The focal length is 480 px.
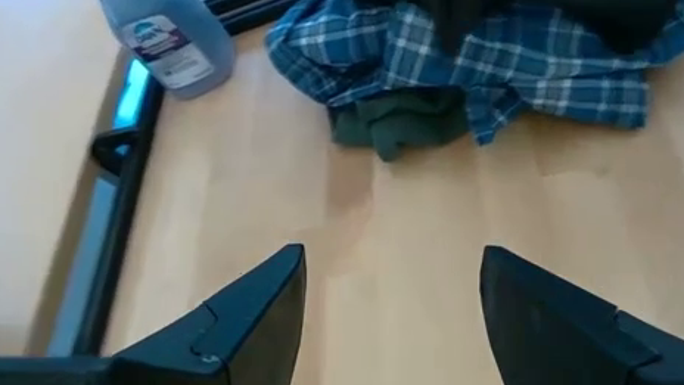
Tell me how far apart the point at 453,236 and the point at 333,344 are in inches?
4.96

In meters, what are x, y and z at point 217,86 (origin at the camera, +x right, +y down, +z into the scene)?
(-0.155, -0.132, 0.592)

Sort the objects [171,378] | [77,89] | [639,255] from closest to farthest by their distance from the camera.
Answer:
[171,378] < [639,255] < [77,89]

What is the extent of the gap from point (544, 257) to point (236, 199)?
0.294 meters

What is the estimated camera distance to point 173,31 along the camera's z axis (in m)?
0.518

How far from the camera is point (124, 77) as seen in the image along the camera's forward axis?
0.666 meters

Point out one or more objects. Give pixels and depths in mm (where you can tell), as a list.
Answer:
- blue-and-white plaid shirt (513,61): 340 mm
- dark olive-green garment (395,124): 420 mm
- clear spray bottle (152,24)

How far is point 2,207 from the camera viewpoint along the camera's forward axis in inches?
23.61

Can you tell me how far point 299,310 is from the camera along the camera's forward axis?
0.314 ft

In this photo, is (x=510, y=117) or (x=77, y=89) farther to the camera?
(x=77, y=89)

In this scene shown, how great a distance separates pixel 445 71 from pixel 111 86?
0.493 m

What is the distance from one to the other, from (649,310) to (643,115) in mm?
142

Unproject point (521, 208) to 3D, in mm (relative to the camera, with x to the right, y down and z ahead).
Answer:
(138, 12, 367)

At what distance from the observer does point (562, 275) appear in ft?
1.089

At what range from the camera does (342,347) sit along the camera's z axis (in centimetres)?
36.8

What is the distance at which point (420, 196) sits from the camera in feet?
1.336

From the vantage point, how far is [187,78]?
571 millimetres

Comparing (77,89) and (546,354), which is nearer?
(546,354)
